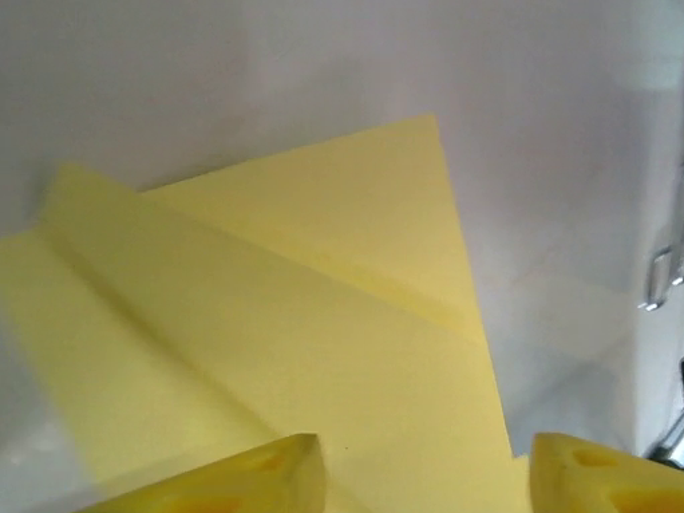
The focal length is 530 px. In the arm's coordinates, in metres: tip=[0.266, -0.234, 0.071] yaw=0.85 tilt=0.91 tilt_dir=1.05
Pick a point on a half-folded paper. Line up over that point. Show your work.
Half-folded paper: pixel (299, 332)
Where the gripper would land: (248, 371)
Error right in the picture ≈ 0.014 m
Error up in the picture ≈ 0.005 m
Picture right, in the arm's axes = (cos(yaw), sin(yaw)) = (cos(0.85), sin(0.85)) = (0.660, 0.751)
Picture up, in the arm's axes = (-sin(yaw), cos(yaw)) = (-0.751, 0.660)
Move = error right * picture right + error up * picture up = 0.014 * (0.660, 0.751) + 0.005 * (-0.751, 0.660) = (0.005, 0.014) m
Goal = tip + move = (0.266, -0.234) + (0.005, 0.014) = (0.271, -0.220) m
Distance to move = sqrt(0.005^2 + 0.014^2) = 0.015 m
Lined up before the move (within 0.02 m)? 0.015 < 0.02, so yes
